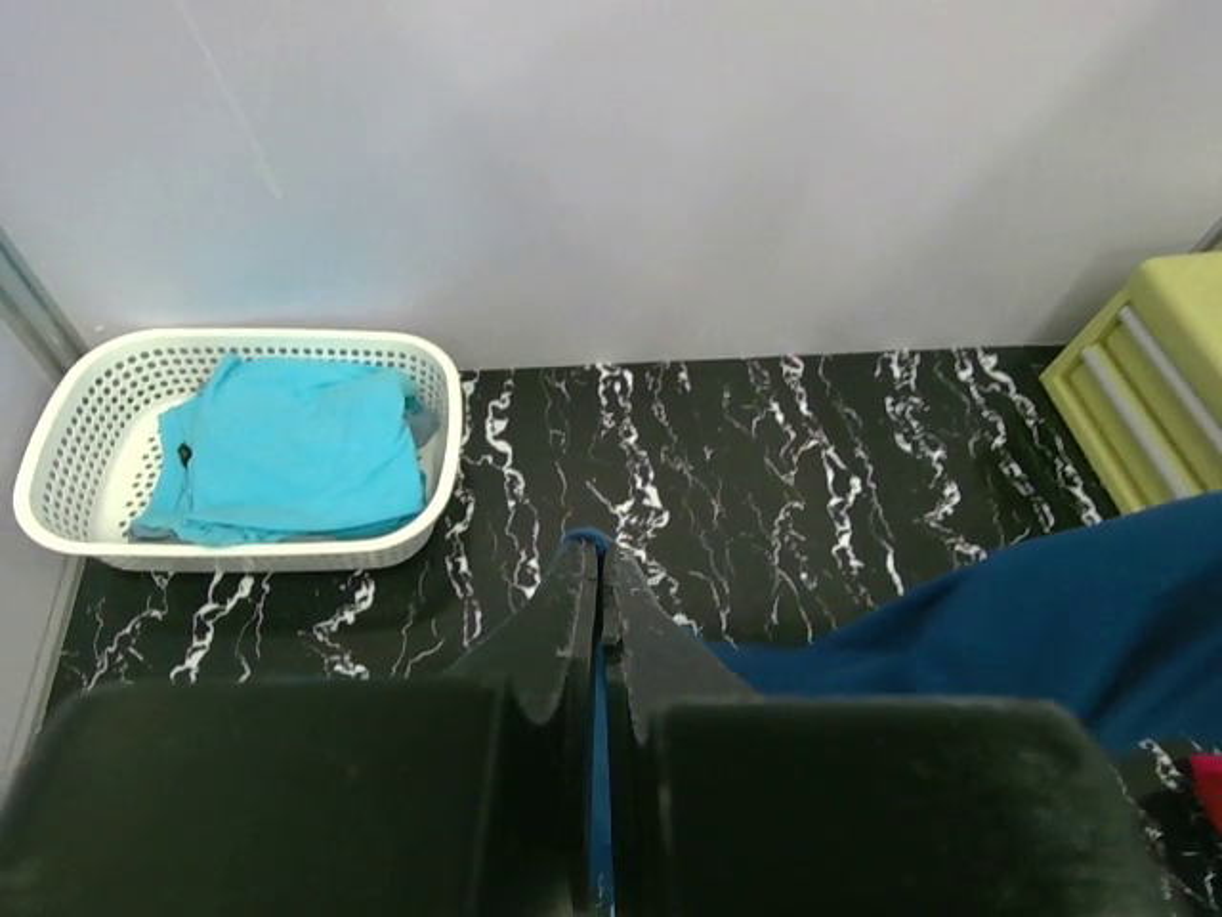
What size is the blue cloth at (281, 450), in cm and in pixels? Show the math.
Physical size ≈ 23.8 cm
Edge pixels: (163, 450), (415, 450)
Size in pixels = 415 - 163 = 252 px
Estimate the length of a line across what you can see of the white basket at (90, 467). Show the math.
Physical size ≈ 35.6 cm
Edge pixels: (27, 449), (459, 449)
Size in pixels = 459 - 27 = 432 px
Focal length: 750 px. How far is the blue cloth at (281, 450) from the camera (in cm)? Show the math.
Depth = focal length × physical size / size in pixels = 750 × 23.8 / 252 = 70.8 cm
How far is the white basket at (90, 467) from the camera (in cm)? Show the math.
Depth = focal length × physical size / size in pixels = 750 × 35.6 / 432 = 61.8 cm
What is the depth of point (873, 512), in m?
0.771
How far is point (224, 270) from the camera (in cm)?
66.3
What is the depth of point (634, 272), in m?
0.739
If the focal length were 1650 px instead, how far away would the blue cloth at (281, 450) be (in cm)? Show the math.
Depth = focal length × physical size / size in pixels = 1650 × 23.8 / 252 = 155.8 cm
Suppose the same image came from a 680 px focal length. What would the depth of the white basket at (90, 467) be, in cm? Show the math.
Depth = focal length × physical size / size in pixels = 680 × 35.6 / 432 = 56.0 cm
